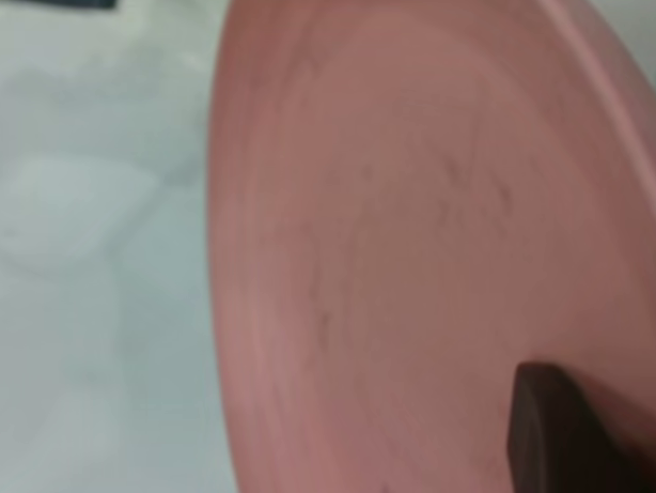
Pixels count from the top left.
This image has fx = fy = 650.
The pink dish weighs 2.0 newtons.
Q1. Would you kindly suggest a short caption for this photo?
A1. Close-up of a scuffed pink dish

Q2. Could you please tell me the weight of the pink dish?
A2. The pink dish weighs 2.0 newtons.

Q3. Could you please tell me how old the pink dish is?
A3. I'm afraid the photo doesn't show how old the dish is, so I can't tell.

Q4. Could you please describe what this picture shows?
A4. A blurry close-up shows a pink, plate-like dish with dark scuff marks above a pale, mottled surface, with a dark gripper tip at the lower right.

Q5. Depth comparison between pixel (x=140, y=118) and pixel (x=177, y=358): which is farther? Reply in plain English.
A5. Pixel (x=140, y=118), by depth.

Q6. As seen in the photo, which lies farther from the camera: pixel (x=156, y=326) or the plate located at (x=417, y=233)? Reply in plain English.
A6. Pixel (x=156, y=326), I'd say.

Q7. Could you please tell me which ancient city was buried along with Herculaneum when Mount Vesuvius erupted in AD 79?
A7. Pompeii was buried along with Herculaneum in that eruption.

